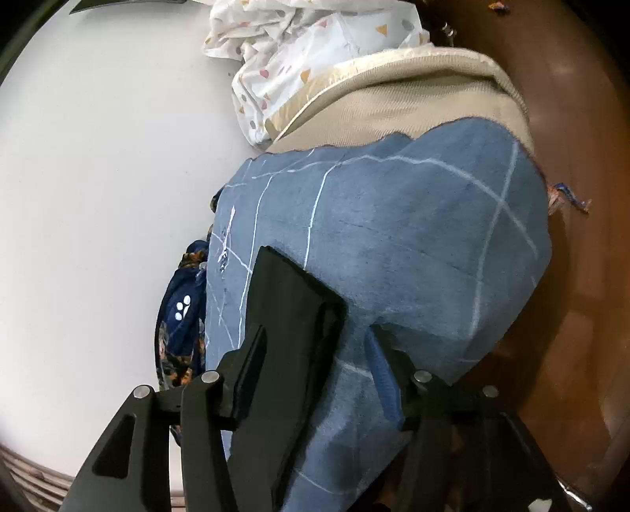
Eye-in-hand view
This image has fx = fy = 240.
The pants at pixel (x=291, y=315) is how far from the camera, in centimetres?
16.4 cm.
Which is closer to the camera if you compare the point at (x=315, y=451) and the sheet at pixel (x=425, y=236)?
The sheet at pixel (x=425, y=236).
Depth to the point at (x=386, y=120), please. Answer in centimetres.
23.0 cm.
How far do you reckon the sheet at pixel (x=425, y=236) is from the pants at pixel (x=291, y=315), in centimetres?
10.1 cm.
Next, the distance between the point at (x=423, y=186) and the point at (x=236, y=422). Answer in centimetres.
13.3 cm.
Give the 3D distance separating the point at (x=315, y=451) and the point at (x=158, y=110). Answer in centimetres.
88.7 cm.
